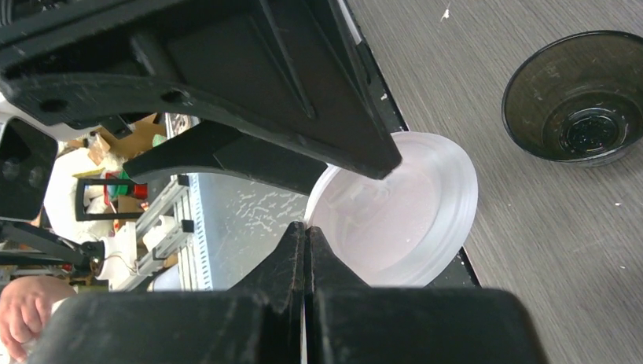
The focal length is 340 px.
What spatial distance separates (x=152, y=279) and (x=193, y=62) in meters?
0.883

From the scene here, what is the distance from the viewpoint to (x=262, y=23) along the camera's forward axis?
0.116 m

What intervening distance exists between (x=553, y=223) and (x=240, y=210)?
48.0cm

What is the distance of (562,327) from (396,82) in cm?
31.1

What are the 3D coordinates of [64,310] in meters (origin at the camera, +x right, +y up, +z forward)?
(-0.025, -0.013, 0.032)

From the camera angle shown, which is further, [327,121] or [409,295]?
[327,121]

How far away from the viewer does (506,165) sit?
33.6 cm

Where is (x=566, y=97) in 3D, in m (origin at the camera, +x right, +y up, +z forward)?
(0.209, 0.072, 0.294)

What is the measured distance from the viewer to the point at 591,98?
291 millimetres

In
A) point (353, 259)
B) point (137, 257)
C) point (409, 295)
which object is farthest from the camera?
point (137, 257)

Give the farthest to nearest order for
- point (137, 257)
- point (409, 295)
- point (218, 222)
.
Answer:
point (137, 257) → point (218, 222) → point (409, 295)

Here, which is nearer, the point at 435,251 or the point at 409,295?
the point at 409,295

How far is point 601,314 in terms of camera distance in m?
0.271

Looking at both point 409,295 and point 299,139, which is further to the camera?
point 299,139

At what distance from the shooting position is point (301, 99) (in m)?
0.117

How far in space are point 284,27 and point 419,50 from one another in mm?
352

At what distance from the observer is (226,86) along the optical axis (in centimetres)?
11.1

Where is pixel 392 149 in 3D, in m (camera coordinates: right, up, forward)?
(0.026, 0.012, 0.124)

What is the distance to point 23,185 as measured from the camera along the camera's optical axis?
147 mm

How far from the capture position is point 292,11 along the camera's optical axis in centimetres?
12.0

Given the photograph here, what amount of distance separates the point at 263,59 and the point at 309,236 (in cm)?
6.4

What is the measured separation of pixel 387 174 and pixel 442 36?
1.146 ft

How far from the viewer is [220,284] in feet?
2.080
